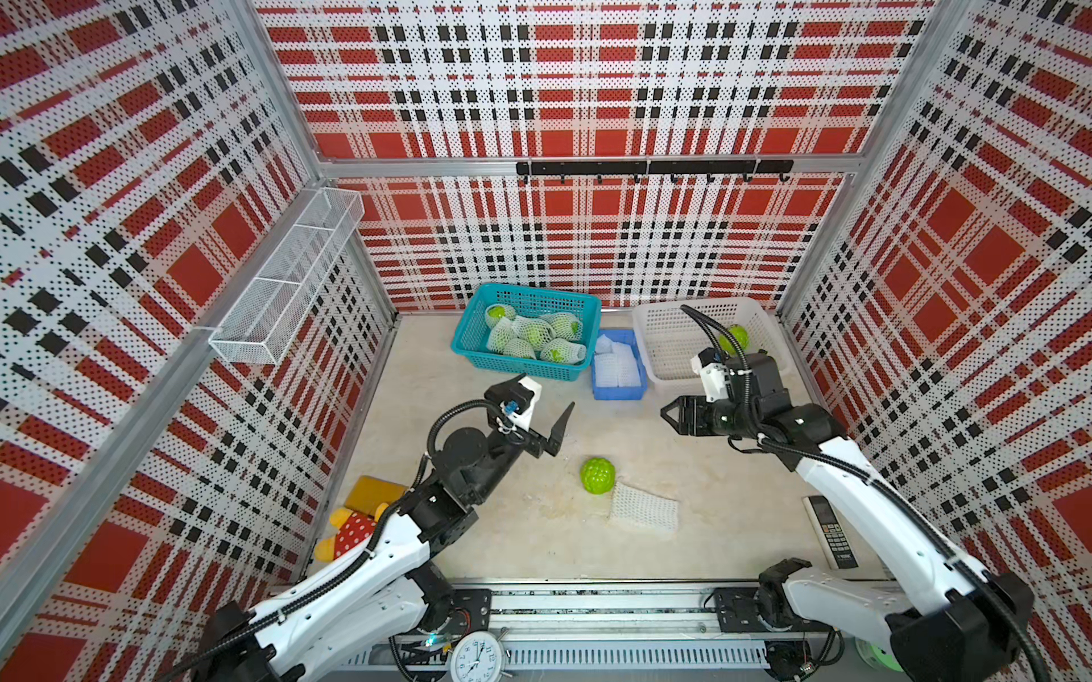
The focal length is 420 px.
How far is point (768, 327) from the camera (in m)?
1.06
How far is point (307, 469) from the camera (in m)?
0.90
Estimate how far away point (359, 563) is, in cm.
47.8
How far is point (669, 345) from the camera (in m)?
1.14
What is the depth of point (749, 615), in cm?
73.8
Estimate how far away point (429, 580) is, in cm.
66.2
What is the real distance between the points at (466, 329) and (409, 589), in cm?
61.2
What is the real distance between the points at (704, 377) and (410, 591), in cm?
57.2
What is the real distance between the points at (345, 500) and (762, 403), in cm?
82.7
